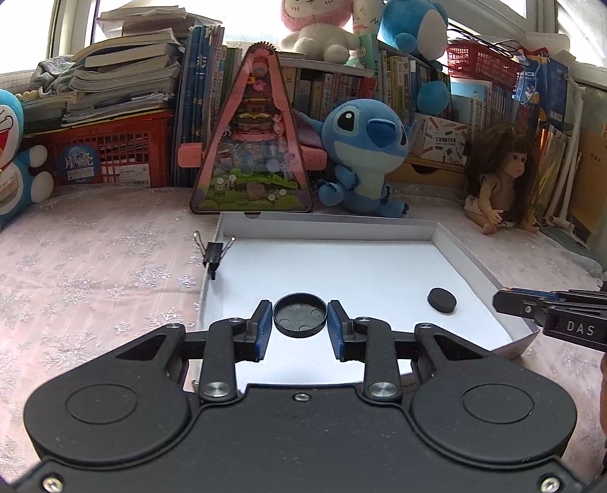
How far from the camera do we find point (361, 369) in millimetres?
194

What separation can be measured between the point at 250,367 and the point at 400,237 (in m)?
0.28

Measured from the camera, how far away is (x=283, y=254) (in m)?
0.32

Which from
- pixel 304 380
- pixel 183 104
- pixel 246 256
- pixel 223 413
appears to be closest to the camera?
pixel 223 413

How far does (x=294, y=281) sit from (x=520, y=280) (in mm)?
339

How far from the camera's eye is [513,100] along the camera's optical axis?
1.740ft

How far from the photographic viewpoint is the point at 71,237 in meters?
0.28

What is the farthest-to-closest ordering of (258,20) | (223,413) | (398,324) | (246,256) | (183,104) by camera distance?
(258,20) > (183,104) > (246,256) > (398,324) > (223,413)

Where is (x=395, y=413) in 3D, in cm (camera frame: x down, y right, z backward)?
(3.8, 2.1, -5.1)

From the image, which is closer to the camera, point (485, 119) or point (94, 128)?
point (94, 128)

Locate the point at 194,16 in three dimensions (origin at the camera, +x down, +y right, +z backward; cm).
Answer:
(-40.0, -19.3, -36.5)

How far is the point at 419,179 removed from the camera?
21.63 inches

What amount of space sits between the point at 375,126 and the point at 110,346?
1.355 feet

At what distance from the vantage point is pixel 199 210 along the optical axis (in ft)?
1.28

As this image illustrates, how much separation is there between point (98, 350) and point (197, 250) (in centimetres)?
16.1

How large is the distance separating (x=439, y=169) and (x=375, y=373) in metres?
0.59

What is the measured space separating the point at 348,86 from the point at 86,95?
478 mm

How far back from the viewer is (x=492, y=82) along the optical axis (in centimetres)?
50.7

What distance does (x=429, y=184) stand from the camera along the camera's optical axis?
556mm

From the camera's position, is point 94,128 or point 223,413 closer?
point 223,413

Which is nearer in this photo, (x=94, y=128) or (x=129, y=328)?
(x=129, y=328)

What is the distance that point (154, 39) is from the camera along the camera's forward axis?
0.32 m

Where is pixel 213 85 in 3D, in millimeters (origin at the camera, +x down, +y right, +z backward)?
(-255, -147, -405)
